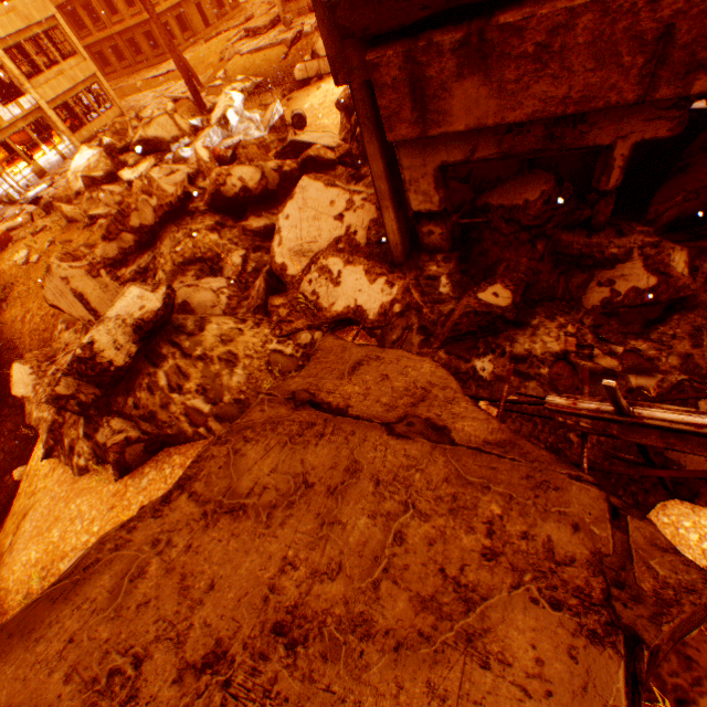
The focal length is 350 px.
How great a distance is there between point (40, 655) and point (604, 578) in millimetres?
2467

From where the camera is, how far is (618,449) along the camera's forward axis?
2807 mm

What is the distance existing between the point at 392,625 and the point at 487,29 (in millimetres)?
3371

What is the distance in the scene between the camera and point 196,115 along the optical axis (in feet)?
64.4

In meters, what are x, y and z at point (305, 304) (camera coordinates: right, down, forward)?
(-0.68, -0.69, 4.97)

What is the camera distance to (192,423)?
432cm

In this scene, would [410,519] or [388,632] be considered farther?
[410,519]

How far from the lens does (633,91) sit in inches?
92.7

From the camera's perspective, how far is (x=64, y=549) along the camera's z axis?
3.81 meters

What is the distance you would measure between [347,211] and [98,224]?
931cm

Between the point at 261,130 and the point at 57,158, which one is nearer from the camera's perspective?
the point at 261,130

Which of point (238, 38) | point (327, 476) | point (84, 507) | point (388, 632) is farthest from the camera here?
point (238, 38)

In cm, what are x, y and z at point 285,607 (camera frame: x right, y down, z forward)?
(-31, 114, 159)

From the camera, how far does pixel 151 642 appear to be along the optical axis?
154 cm

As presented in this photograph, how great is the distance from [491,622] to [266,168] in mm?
7346

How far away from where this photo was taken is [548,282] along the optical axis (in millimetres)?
3822

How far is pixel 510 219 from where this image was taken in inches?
142

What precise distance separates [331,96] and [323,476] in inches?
597

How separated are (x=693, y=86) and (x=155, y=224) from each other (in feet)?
24.2

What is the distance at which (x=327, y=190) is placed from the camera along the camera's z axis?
18.2ft

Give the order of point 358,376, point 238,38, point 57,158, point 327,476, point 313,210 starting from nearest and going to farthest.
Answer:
point 327,476 < point 358,376 < point 313,210 < point 57,158 < point 238,38

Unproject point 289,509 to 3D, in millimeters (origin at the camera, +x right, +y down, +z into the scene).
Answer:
(-360, 886, 2004)

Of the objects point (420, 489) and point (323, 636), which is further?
point (420, 489)
